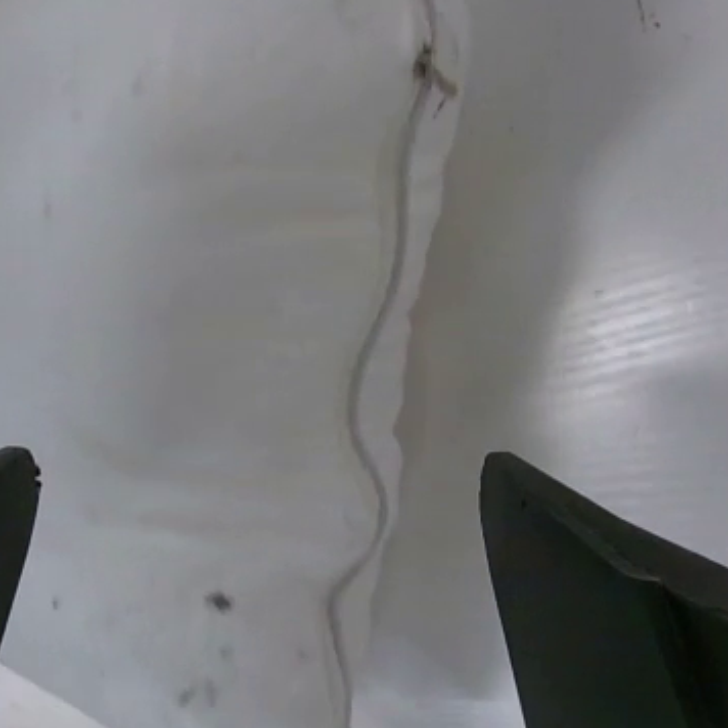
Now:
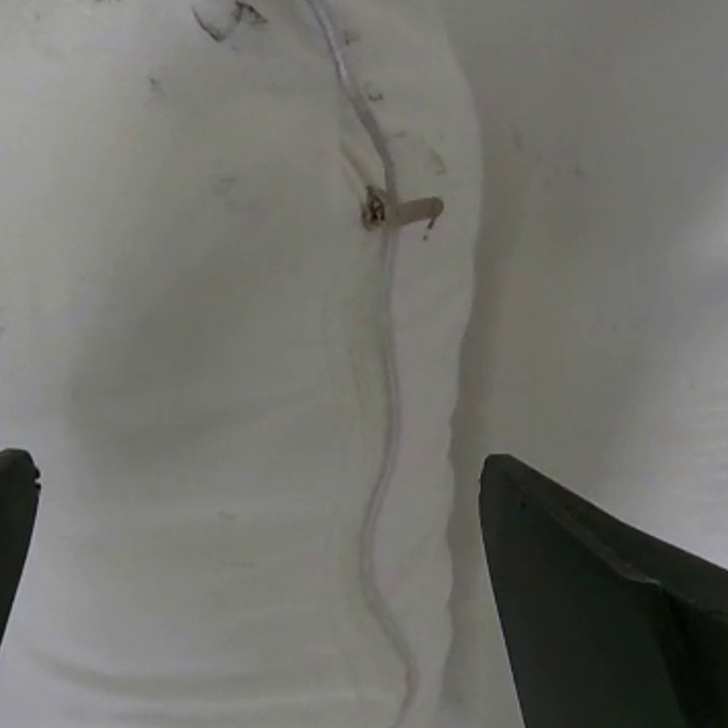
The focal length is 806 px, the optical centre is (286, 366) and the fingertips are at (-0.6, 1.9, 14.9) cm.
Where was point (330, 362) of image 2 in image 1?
[373, 189]
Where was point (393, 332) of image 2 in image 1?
[408, 187]
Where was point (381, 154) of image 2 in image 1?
[430, 23]
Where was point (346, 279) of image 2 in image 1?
[393, 121]
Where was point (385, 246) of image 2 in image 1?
[417, 103]
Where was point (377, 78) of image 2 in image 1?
out of view
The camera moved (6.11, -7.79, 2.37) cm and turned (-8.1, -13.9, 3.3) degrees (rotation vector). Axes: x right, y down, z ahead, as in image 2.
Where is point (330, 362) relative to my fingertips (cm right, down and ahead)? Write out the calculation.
In image 1: (373, 189)
Lens distortion: small
With the camera's turn undone = (373, 189) rotated by (8.1, 13.9, -3.3) degrees = (574, 39)
Disparity in y = 39 − 362 = -323 px
Pixels from centre = 39 − 366 = -327 px
Depth = (focal length × move down − pixels from centre × move ahead) ÷ disparity = (806 × (-7.79) − (-327) × 2.37) ÷ (-323) = (-6278.74 − (-774.99)) ÷ (-323) = -5503.75 ÷ (-323) = 17.0 cm
Right of the camera = (x − centre x) × depth ÷ focal length = (330 − 286) × 17.0 ÷ 806 = 0.9 cm
Down from the camera = (y − centre y) × depth ÷ focal length = (362 − 366) × 17.0 ÷ 806 = -0.1 cm
Offset = (right, down, depth) − fingertips = (0.9, -0.1, 17.0) − (-0.6, 1.9, 14.9) = (1.5, -2.0, 2.1) cm
Between the fingers? no
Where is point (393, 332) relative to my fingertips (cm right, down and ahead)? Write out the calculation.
In image 1: (408, 187)
Lens distortion: small
With the camera's turn undone = (408, 187) rotated by (8.1, 13.9, -3.3) degrees = (615, 31)
Disparity in y = 31 − 332 = -301 px
Pixels from centre = 31 − 366 = -335 px
Depth = (focal length × move down − pixels from centre × move ahead) ÷ disparity = (806 × (-7.79) − (-335) × 2.37) ÷ (-301) = (-6278.74 − (-793.95)) ÷ (-301) = -5484.79 ÷ (-301) = 18.2 cm
Right of the camera = (x − centre x) × depth ÷ focal length = (393 − 286) × 18.2 ÷ 806 = 2.4 cm
Down from the camera = (y − centre y) × depth ÷ focal length = (332 − 366) × 18.2 ÷ 806 = -0.8 cm
Offset = (right, down, depth) − fingertips = (2.4, -0.8, 18.2) − (-0.6, 1.9, 14.9) = (3.0, -2.7, 3.3) cm
Between the fingers? no
